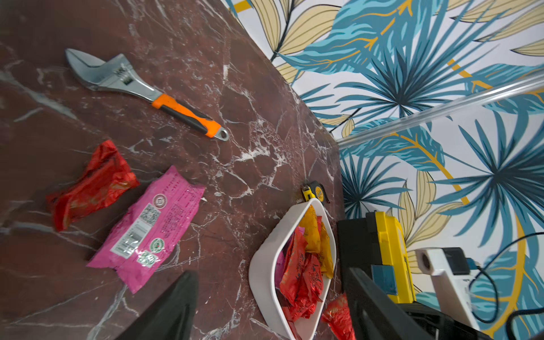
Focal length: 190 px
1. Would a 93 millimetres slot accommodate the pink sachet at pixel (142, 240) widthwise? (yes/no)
Yes.
